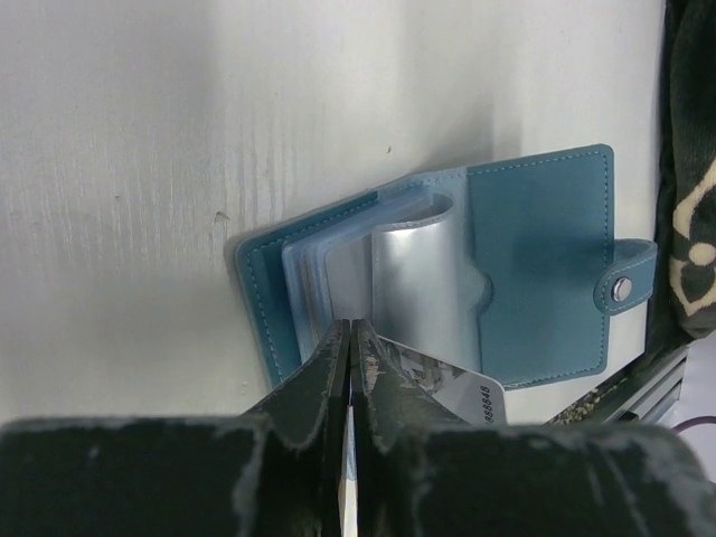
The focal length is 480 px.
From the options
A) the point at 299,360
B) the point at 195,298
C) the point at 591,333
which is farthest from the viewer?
the point at 591,333

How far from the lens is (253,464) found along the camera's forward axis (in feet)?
0.102

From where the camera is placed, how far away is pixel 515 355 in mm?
207

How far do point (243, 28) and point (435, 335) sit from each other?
0.115 metres

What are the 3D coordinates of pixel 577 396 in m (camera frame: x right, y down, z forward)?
(0.164, 0.096, 0.360)

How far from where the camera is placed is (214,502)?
0.096 feet

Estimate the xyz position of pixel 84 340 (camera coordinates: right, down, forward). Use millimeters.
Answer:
(-65, 17, 114)

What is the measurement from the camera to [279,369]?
15.1 cm

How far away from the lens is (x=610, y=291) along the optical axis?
18.3 cm

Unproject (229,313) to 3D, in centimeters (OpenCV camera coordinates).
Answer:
(-3.7, 1.3, 14.0)

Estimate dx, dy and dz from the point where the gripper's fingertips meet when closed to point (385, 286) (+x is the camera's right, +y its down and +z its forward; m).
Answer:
(0.011, -0.013, 0.009)

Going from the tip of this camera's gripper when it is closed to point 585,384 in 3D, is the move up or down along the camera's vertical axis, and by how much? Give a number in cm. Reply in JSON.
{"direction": "down", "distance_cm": 6.9}

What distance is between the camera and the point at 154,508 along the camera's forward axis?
0.096 ft

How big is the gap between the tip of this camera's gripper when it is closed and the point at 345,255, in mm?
23

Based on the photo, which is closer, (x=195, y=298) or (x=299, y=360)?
(x=195, y=298)

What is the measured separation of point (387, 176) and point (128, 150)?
90 millimetres

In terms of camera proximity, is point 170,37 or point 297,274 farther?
point 297,274

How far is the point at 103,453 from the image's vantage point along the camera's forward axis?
31mm

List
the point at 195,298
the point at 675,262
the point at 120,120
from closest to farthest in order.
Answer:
the point at 120,120 < the point at 195,298 < the point at 675,262

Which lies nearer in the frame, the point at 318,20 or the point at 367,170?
the point at 318,20

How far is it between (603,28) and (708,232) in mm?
195

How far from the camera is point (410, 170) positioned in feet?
0.601

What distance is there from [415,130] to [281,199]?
0.065 m

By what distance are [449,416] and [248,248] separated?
0.082 meters

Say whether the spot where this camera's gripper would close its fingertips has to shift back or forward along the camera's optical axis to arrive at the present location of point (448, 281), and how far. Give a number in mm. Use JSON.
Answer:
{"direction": "forward", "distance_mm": 22}

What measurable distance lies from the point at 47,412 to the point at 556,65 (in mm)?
260

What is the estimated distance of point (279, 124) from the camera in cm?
14.0
